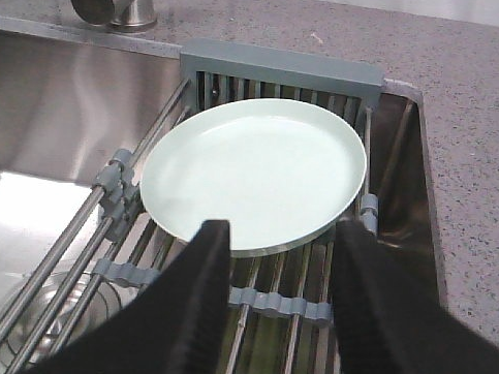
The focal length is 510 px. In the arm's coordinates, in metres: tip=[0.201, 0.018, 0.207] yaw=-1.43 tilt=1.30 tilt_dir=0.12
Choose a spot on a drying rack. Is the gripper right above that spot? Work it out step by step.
Drying rack: pixel (282, 289)
Going straight down, the gripper lands: below the image
Error right in the image: about 0.021 m
Error up in the image: about 0.151 m
Image right, in the arm's axes = (cos(yaw), sin(yaw)) = (cos(-1.43), sin(-1.43)) = (0.140, -0.990)
Image up, in the arm's axes = (-sin(yaw), cos(yaw)) = (0.990, 0.140)
Move = error right * image right + error up * image up = 0.021 * (0.140, -0.990) + 0.151 * (0.990, 0.140) = (0.152, 0.000) m
Target = tip + move = (0.201, 0.018) + (0.152, 0.000) = (0.353, 0.018) m
Distance to move = sqrt(0.152^2 + 0.000^2) = 0.152 m
Lined up (within 0.02 m)? 0.152 >= 0.02, so no
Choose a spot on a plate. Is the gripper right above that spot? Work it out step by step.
Plate: pixel (276, 166)
Going straight down, the gripper lands: below the image
Error right in the image: about 0.014 m
Error up in the image: about 0.254 m
Image right, in the arm's axes = (cos(yaw), sin(yaw)) = (cos(-1.43), sin(-1.43)) = (0.140, -0.990)
Image up, in the arm's axes = (-sin(yaw), cos(yaw)) = (0.990, 0.140)
Move = error right * image right + error up * image up = 0.014 * (0.140, -0.990) + 0.254 * (0.990, 0.140) = (0.253, 0.022) m
Target = tip + move = (0.201, 0.018) + (0.253, 0.022) = (0.454, 0.040) m
Distance to move = sqrt(0.253^2 + 0.022^2) = 0.254 m
Lined up (within 0.02 m)? 0.254 >= 0.02, so no
